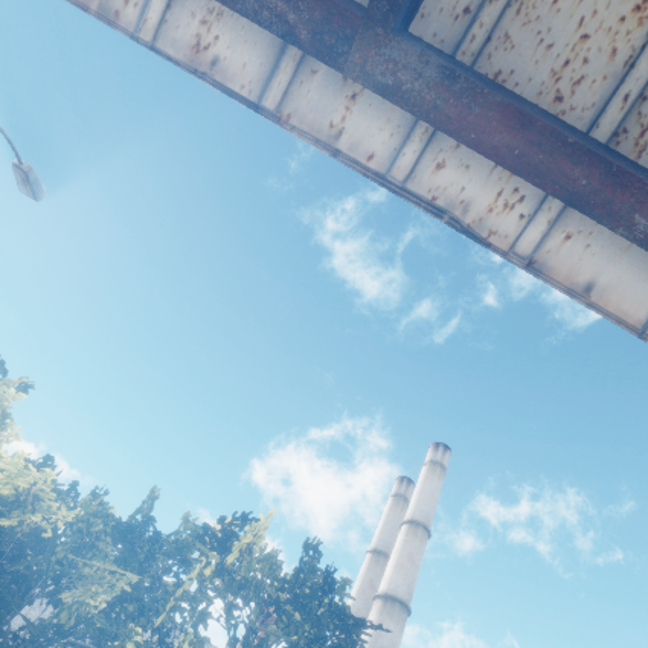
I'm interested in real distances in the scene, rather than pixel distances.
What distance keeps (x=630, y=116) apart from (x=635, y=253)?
0.27m

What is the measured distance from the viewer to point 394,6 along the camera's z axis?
2.96 feet

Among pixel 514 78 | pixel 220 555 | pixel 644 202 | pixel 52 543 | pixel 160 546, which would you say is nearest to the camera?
pixel 644 202

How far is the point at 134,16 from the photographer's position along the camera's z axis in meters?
1.12

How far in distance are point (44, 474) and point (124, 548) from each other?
2.91 m

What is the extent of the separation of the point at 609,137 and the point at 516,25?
0.95 ft

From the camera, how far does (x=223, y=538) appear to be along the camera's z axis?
1457 centimetres

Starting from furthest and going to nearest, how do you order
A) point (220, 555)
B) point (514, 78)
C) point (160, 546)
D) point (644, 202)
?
point (220, 555) > point (160, 546) > point (514, 78) > point (644, 202)

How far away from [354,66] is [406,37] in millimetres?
107

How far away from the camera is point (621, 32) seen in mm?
970

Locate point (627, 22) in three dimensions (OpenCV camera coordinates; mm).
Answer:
(583, -575, 966)

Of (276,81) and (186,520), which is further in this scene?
(186,520)

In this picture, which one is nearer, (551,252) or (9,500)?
(551,252)

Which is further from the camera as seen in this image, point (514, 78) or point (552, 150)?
point (514, 78)

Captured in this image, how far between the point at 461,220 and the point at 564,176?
0.69 ft

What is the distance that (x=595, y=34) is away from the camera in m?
0.98

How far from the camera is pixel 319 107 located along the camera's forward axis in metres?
1.08

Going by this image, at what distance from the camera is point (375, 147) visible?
42.2 inches

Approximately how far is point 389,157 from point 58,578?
13639mm

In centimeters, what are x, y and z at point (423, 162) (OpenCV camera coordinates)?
(21, -34, 106)

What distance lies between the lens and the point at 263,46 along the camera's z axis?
3.56 feet

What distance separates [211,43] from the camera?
1102 mm

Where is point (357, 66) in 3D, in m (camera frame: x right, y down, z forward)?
(0.07, -0.50, 0.98)
